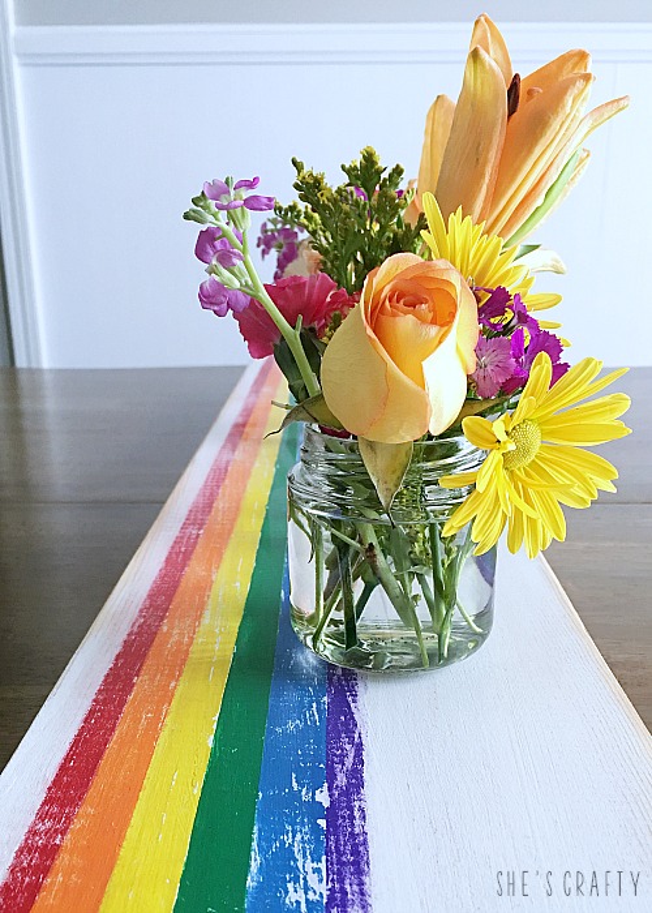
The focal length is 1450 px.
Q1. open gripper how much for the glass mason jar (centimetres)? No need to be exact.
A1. 8cm

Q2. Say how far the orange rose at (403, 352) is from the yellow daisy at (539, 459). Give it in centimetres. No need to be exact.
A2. 8cm

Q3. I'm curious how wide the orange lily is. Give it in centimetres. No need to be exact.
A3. 8cm

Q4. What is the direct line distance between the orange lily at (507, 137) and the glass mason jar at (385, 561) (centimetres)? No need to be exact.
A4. 17cm

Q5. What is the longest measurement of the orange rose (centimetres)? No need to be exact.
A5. 7cm

